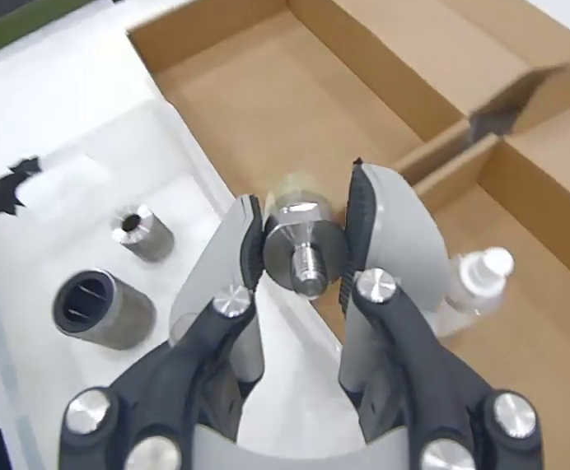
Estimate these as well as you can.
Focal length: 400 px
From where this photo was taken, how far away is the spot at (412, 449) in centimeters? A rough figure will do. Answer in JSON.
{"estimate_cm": 6}
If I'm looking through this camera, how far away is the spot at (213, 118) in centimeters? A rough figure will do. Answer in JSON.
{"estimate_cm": 45}
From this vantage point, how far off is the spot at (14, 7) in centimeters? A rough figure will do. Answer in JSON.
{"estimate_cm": 88}
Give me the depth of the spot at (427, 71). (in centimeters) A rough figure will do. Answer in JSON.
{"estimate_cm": 36}
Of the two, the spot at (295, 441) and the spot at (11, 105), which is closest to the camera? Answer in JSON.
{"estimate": "spot at (295, 441)"}
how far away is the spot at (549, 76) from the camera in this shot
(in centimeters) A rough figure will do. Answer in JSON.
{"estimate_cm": 28}
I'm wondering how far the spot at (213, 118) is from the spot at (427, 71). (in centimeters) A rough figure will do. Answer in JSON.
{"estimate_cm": 24}
